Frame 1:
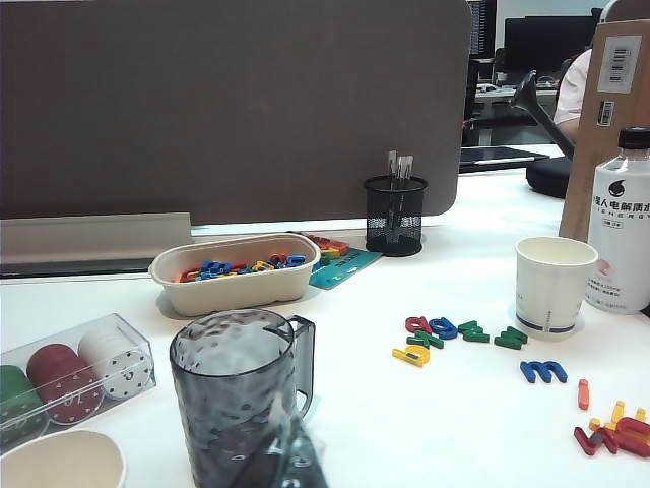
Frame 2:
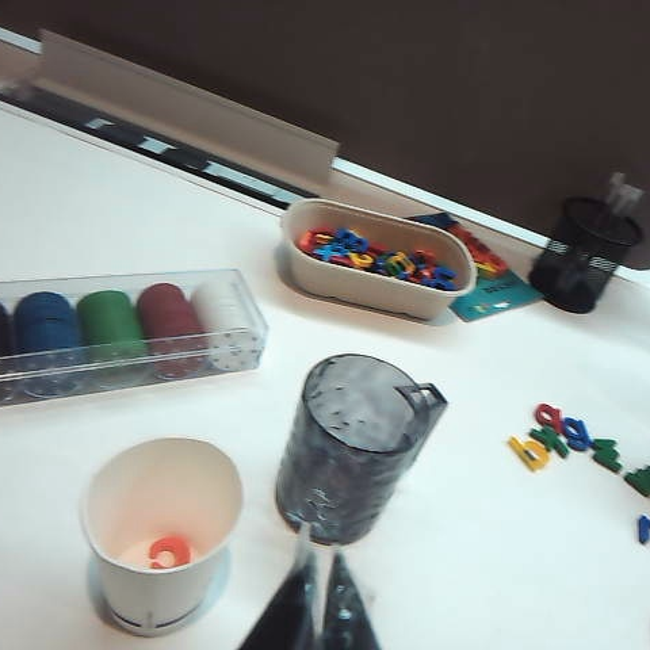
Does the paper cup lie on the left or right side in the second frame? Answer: Left.
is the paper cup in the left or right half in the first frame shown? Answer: Right.
